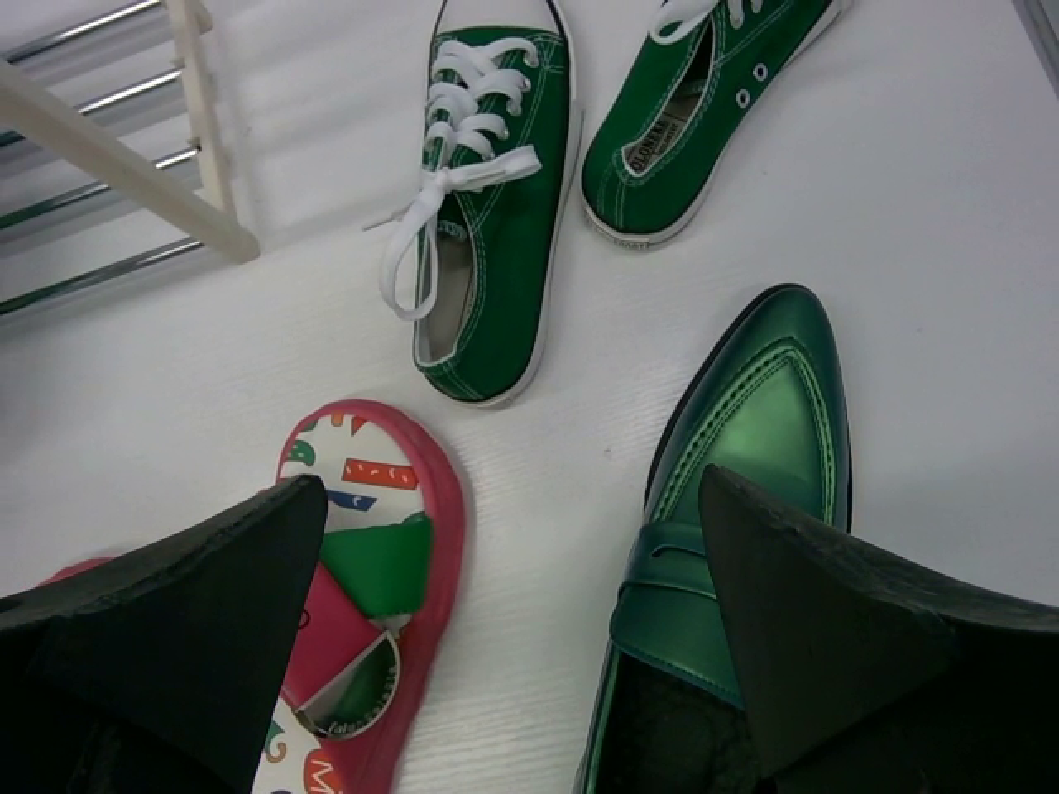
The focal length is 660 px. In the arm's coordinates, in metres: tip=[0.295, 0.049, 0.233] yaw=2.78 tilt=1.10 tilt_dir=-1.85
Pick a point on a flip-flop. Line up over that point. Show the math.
Flip-flop: pixel (391, 554)
Going straight down, the gripper lands at: (590, 521)
Offset right in the picture ≈ -0.091 m
Offset up in the picture ≈ -0.016 m
Picture right, in the arm's axes = (cos(yaw), sin(yaw)) = (cos(2.78), sin(2.78)) = (-0.935, 0.354)
Picture up, in the arm's axes = (-sin(yaw), cos(yaw)) = (-0.354, -0.935)
Move = offset right × picture right + offset up × picture up = -0.091 × (-0.935, 0.354) + (-0.016) × (-0.354, -0.935) = (0.091, -0.017) m
New position = tip + move = (0.295, 0.049) + (0.091, -0.017) = (0.386, 0.032) m
Length of the move = √(0.091² + (-0.017)²) = 0.093 m
Lined up before moving (within 0.02 m)? 0.093 ≥ 0.02, so no
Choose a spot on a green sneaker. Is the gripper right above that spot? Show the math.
Green sneaker: pixel (712, 57)
Going straight down, the gripper lands at: (590, 521)
Offset right in the picture ≈ 0.071 m
Offset up in the picture ≈ 0.212 m
Picture right, in the arm's axes = (cos(yaw), sin(yaw)) = (cos(2.78), sin(2.78)) = (-0.935, 0.354)
Picture up, in the arm's axes = (-sin(yaw), cos(yaw)) = (-0.354, -0.935)
Move = offset right × picture right + offset up × picture up = 0.071 × (-0.935, 0.354) + 0.212 × (-0.354, -0.935) = (-0.141, -0.173) m
New position = tip + move = (0.295, 0.049) + (-0.141, -0.173) = (0.154, -0.124) m
Length of the move = √((-0.141)² + (-0.173)²) = 0.223 m
Lined up (within 0.02 m)? 0.223 ≥ 0.02, so no
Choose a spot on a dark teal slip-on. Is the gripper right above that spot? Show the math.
Dark teal slip-on: pixel (758, 414)
Going straight down, the gripper lands at: (590, 521)
Offset right in the picture ≈ 0.083 m
Offset up in the picture ≈ 0.044 m
Picture right, in the arm's axes = (cos(yaw), sin(yaw)) = (cos(2.78), sin(2.78)) = (-0.935, 0.354)
Picture up, in the arm's axes = (-sin(yaw), cos(yaw)) = (-0.354, -0.935)
Move = offset right × picture right + offset up × picture up = 0.083 × (-0.935, 0.354) + 0.044 × (-0.354, -0.935) = (-0.093, -0.012) m
New position = tip + move = (0.295, 0.049) + (-0.093, -0.012) = (0.202, 0.037) m
Length of the move = √((-0.093)² + (-0.012)²) = 0.094 m
Lined up (within 0.02 m)? 0.094 ≥ 0.02, so no
